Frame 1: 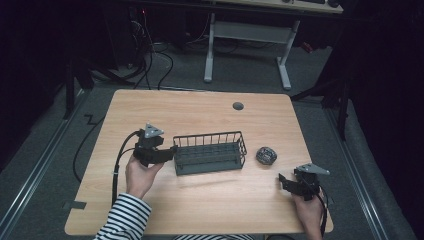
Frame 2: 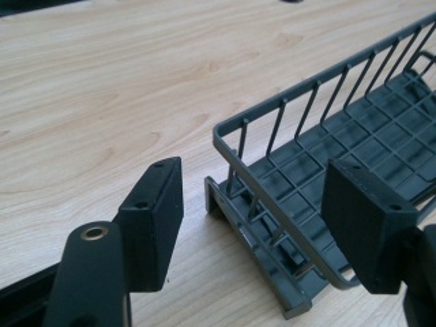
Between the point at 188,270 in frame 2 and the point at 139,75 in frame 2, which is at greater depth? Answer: Checking the point at 188,270 in frame 2 against the point at 139,75 in frame 2, the farther from the camera turns out to be the point at 139,75 in frame 2.
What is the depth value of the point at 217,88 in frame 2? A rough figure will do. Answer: Looking through the camera, the point at 217,88 in frame 2 is about 30 cm away.
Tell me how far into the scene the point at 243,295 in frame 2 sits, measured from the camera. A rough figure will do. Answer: The scene depth at the point at 243,295 in frame 2 is 20 cm.
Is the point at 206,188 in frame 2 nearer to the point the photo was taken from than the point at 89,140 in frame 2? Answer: yes
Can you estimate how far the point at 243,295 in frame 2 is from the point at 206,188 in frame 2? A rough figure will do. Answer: The distance separating the point at 206,188 in frame 2 and the point at 243,295 in frame 2 is roughly 8 cm.
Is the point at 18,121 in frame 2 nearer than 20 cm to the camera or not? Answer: no
